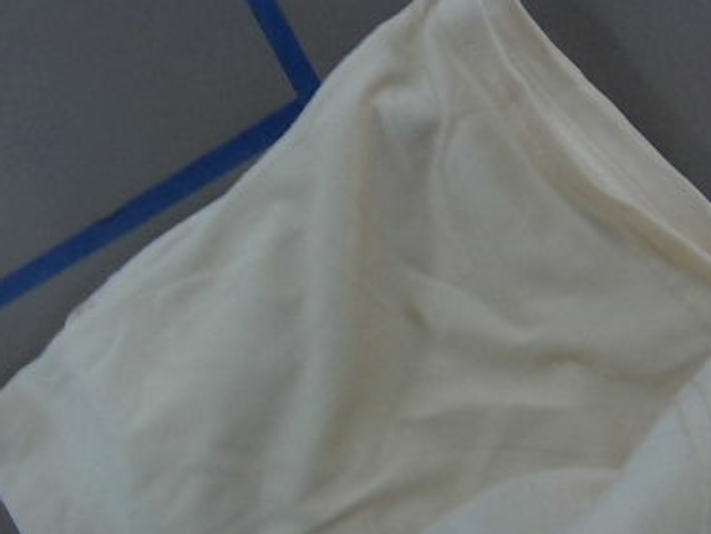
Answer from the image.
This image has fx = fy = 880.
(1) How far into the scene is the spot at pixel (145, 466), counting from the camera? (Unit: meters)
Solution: roughly 0.337 meters
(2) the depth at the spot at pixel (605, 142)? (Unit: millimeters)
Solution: roughly 276 millimeters
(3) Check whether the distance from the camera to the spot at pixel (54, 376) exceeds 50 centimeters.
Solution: nope
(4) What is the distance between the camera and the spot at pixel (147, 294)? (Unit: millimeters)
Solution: roughly 328 millimeters
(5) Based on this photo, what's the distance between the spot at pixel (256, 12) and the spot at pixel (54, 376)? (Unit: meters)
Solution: roughly 0.156 meters
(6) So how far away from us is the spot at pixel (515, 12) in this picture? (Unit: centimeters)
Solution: roughly 28.1 centimeters
